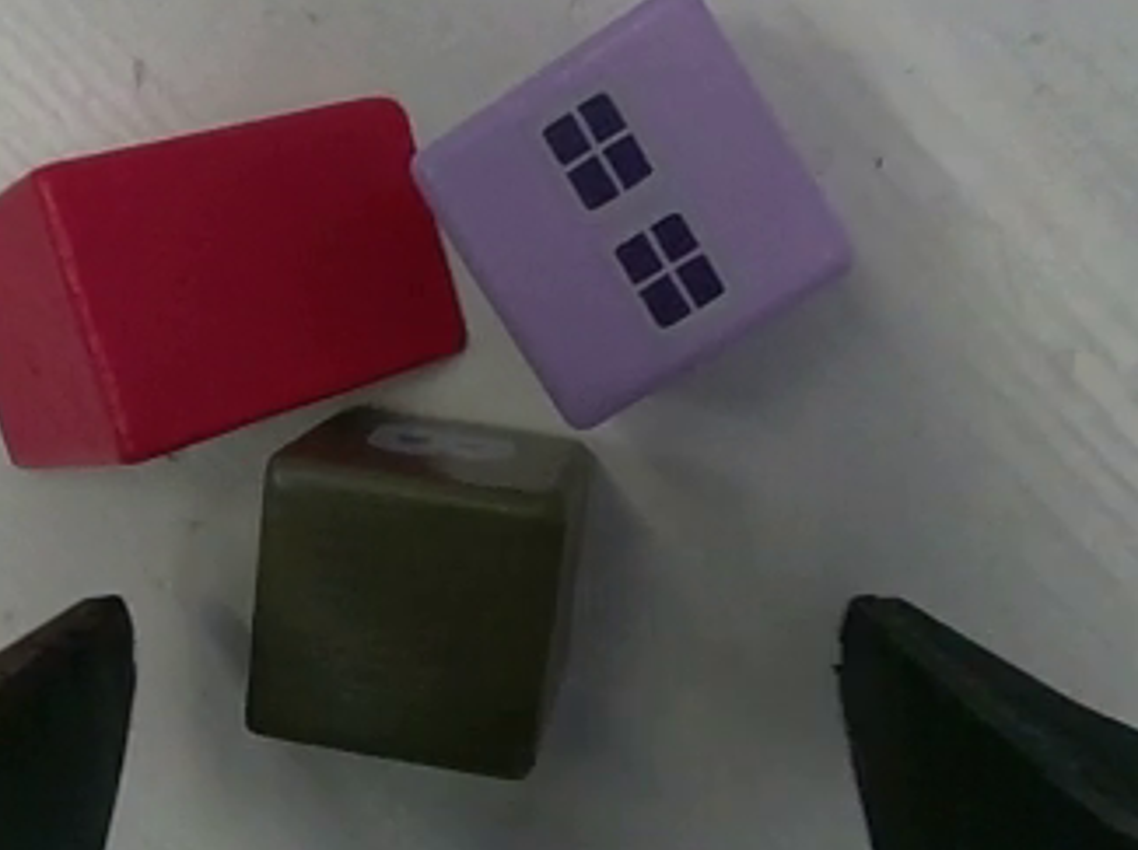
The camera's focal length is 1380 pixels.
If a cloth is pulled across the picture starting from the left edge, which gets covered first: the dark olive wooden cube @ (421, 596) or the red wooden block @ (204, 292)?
The red wooden block
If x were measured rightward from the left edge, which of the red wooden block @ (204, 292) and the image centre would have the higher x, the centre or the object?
The centre
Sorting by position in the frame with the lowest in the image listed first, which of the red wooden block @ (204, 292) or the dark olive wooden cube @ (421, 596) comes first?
The dark olive wooden cube
